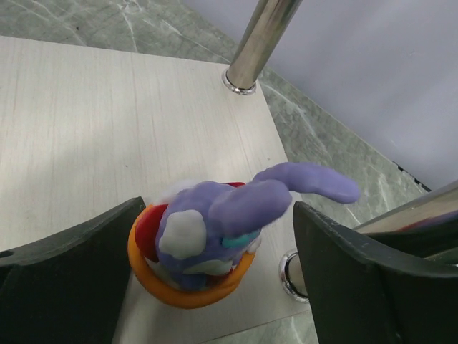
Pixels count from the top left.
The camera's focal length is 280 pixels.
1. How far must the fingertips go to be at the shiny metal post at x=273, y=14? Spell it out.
Five inches.
